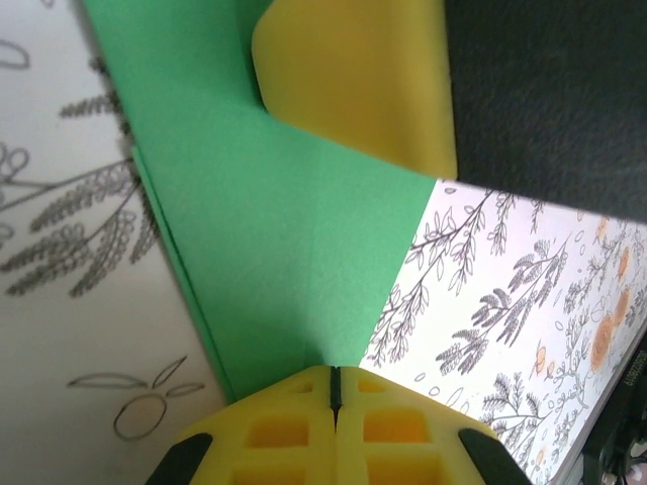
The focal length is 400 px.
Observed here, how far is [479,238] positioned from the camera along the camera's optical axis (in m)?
0.134

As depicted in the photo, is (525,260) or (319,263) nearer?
(319,263)

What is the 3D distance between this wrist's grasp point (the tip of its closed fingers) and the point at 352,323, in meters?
0.016

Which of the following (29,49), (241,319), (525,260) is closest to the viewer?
(29,49)

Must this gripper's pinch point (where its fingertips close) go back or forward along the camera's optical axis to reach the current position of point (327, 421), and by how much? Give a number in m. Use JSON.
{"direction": "back", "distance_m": 0.028}

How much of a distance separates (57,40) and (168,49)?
0.015 m

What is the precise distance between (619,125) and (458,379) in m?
0.117

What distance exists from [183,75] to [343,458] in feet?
0.209

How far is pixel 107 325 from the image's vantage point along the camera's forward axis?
6.3cm

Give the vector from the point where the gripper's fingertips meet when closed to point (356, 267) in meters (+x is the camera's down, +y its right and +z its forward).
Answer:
(-0.028, 0.005, 0.003)

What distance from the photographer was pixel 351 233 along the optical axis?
0.094m

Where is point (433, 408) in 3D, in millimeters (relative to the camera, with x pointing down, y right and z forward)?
(29, 19, 70)

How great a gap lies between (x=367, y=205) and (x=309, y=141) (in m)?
0.023

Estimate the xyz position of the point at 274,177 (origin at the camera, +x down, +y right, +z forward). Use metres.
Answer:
(-0.013, -0.010, 0.077)

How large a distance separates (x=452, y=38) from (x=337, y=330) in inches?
2.74

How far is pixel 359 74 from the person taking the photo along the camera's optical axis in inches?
2.02

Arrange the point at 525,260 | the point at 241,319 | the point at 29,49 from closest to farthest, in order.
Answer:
the point at 29,49, the point at 241,319, the point at 525,260

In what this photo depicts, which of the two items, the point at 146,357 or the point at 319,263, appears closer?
the point at 146,357

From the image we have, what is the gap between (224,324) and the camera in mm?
76

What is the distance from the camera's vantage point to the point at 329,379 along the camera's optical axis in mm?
83

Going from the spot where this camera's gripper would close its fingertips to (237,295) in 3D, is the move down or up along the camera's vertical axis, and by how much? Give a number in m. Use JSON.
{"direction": "up", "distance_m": 0.024}

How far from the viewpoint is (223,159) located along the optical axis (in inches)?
2.76

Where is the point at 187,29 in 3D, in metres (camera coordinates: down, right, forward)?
(-0.034, -0.022, 0.062)

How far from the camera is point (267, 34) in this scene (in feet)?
0.206

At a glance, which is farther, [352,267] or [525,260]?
[525,260]

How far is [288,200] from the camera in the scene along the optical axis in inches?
3.17

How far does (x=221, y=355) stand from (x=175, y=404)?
12mm
